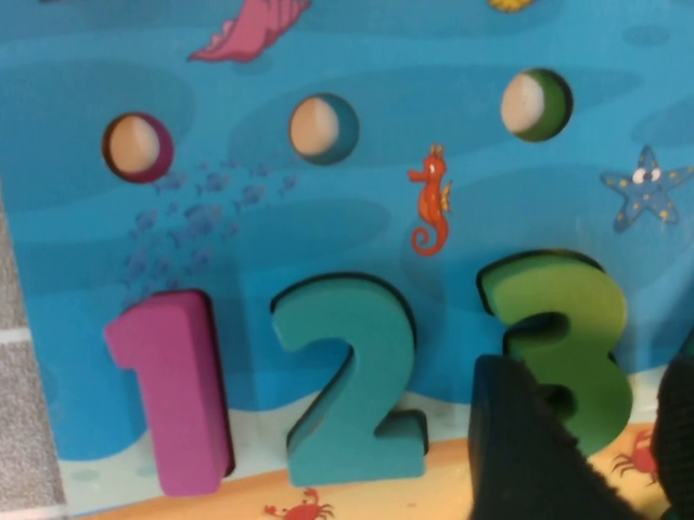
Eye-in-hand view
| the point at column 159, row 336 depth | 0.116 meters |
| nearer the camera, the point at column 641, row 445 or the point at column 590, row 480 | the point at column 590, row 480 |
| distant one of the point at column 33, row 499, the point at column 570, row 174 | the point at column 33, row 499 |
